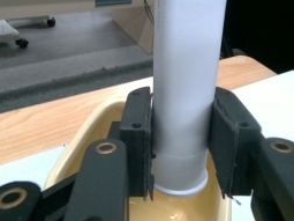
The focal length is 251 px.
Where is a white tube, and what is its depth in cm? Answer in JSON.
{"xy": [188, 70], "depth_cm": 8.4}
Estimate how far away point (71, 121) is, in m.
0.31
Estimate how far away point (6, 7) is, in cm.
108.2
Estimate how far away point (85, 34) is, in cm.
177.4
